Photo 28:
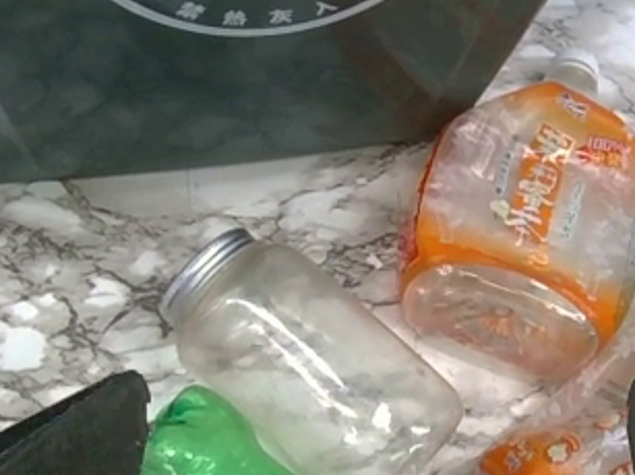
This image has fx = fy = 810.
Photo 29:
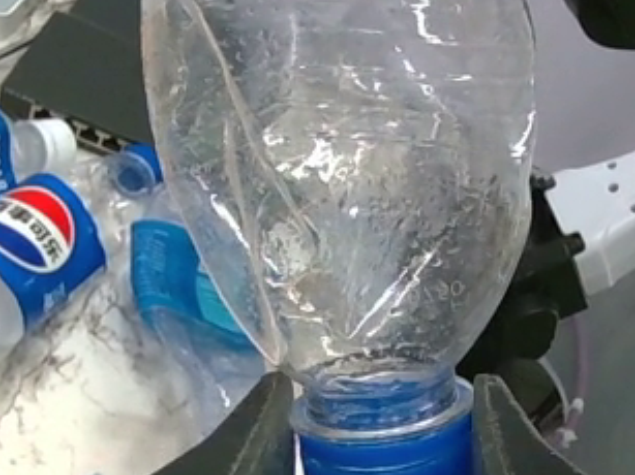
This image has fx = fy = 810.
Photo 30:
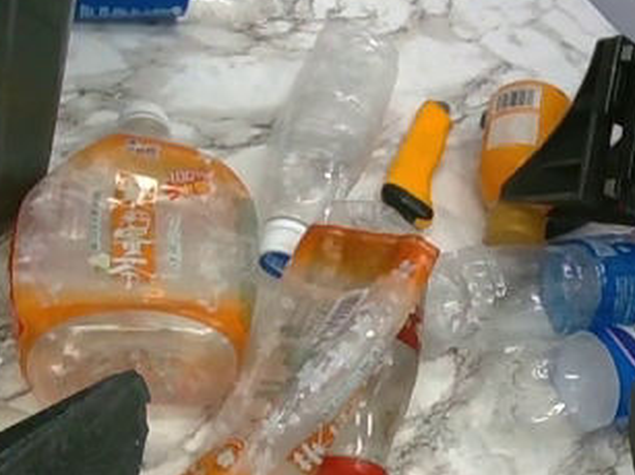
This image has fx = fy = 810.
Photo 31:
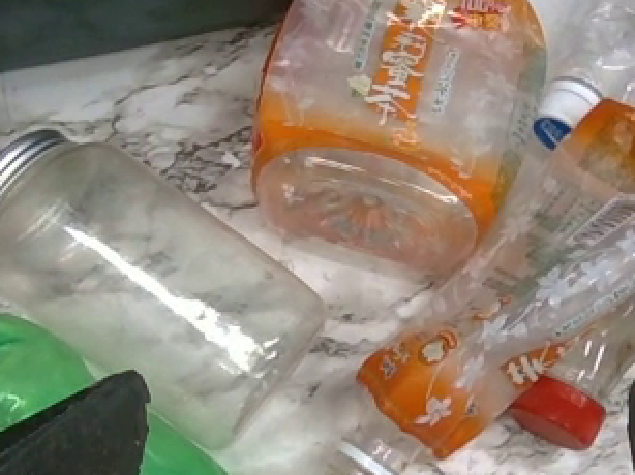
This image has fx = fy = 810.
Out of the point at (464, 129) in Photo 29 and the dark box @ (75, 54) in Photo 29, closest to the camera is the point at (464, 129) in Photo 29.
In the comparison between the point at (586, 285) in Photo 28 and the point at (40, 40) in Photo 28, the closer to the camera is the point at (40, 40) in Photo 28.
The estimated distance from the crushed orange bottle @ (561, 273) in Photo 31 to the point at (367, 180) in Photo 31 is 83 mm.
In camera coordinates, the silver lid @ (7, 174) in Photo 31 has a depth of 300 mm.
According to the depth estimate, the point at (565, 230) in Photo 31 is 324 mm from the camera.
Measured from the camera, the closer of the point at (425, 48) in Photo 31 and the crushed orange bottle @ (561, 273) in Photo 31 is the crushed orange bottle @ (561, 273) in Photo 31.
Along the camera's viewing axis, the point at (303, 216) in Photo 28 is 428 mm out.
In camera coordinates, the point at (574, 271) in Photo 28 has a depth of 372 mm.
